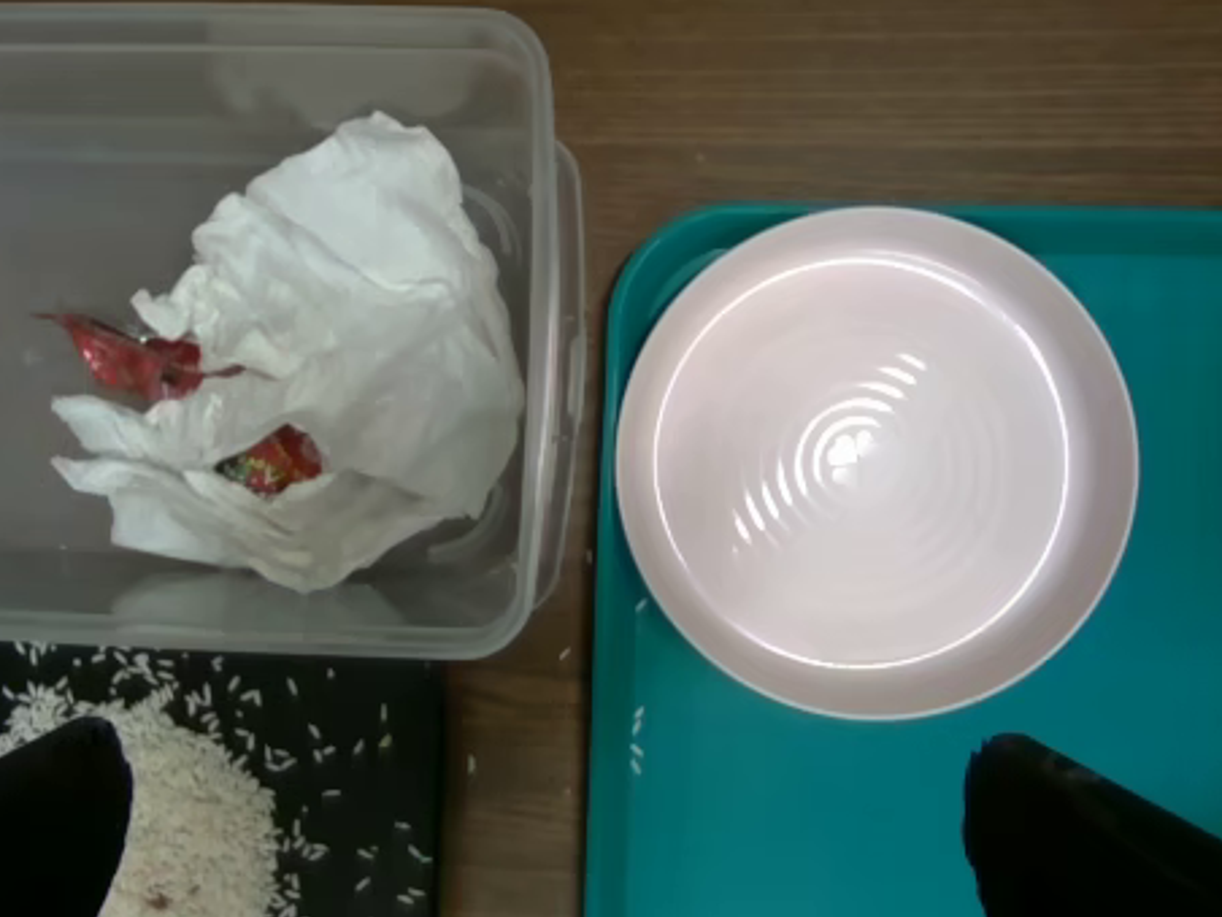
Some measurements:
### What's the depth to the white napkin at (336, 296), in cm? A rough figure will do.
32 cm.

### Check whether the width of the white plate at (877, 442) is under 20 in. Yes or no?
Yes.

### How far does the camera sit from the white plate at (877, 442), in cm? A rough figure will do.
33 cm.

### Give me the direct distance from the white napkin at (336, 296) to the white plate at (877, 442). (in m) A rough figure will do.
0.21 m.

